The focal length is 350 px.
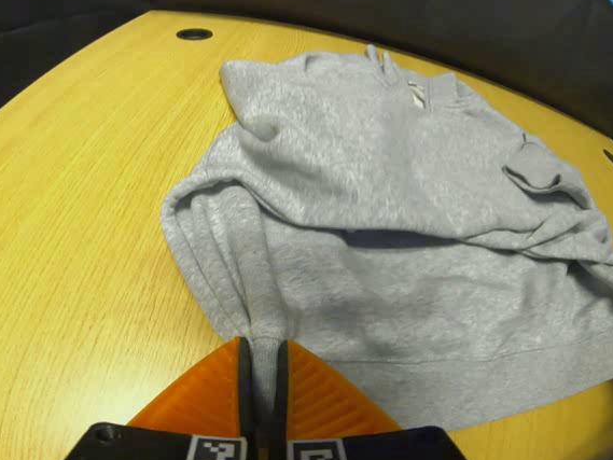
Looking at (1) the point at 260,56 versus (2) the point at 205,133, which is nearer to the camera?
(2) the point at 205,133

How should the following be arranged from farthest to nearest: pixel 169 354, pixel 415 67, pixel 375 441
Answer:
1. pixel 415 67
2. pixel 169 354
3. pixel 375 441

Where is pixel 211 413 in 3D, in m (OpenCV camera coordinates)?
(-0.026, 0.063, 0.087)

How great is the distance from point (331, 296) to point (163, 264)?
3.98 inches

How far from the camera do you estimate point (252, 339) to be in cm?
15.5

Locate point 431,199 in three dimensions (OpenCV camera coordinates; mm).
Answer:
(92, -24, 240)

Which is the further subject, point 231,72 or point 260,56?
point 260,56

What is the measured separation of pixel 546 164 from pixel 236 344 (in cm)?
34.1

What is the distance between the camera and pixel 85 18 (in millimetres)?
361

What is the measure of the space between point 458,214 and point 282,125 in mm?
147

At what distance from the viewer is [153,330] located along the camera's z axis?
167 millimetres

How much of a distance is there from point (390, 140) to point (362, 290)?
0.437ft

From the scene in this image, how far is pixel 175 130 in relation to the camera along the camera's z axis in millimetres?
266

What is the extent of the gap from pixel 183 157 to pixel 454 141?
253 mm

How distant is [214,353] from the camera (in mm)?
127

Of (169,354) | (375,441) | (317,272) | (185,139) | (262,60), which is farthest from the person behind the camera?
(262,60)

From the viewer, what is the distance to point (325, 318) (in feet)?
0.592

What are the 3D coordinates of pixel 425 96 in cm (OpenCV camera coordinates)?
(15.2, -18.4, 38.1)

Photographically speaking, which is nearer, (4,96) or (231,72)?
(231,72)

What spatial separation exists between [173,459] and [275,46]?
492mm

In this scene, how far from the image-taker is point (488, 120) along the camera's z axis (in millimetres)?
360

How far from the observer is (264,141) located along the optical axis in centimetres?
23.0

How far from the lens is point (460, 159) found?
0.299 m
